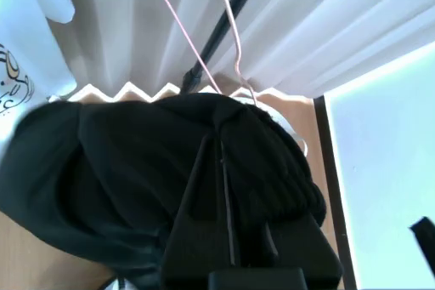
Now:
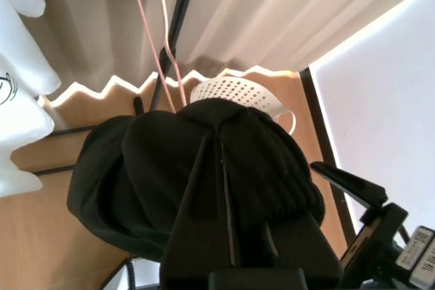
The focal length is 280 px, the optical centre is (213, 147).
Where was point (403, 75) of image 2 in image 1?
[421, 117]
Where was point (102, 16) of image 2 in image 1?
[127, 26]
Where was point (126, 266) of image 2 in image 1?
[117, 281]
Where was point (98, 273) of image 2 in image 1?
[87, 281]
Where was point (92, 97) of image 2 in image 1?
[104, 100]
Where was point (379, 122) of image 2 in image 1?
[390, 161]
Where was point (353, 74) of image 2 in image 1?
[369, 109]
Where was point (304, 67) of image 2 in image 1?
[319, 95]
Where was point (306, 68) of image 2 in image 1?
[321, 96]
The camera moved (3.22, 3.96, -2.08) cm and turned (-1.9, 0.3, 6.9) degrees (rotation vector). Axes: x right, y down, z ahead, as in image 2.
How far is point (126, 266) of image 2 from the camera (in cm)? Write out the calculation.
Same point in image 1: (117, 281)
Lens distortion: small
Without the rotation = (117, 281) rotated by (1.9, -0.3, -6.9) degrees = (133, 280)
Parallax in y = 280 − 266 = 14 px
Pixels from centre = 280 − 147 = 133 px
Depth = (focal length × move down − pixels from centre × move ahead) ÷ parallax = (280 × 3.96 − 133 × (-2.08)) ÷ 14 = (1108.8 − (-276.64)) ÷ 14 = 1385.44 ÷ 14 = 99.0 cm
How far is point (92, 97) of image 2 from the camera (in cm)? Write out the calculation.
Same point in image 1: (104, 100)
Lens distortion: small
Without the rotation = (104, 100) rotated by (1.9, -0.3, -6.9) degrees = (96, 104)
Parallax in y = 104 − 97 = 7 px, too small to triangulate
Estimated depth ≈ 135.3 cm
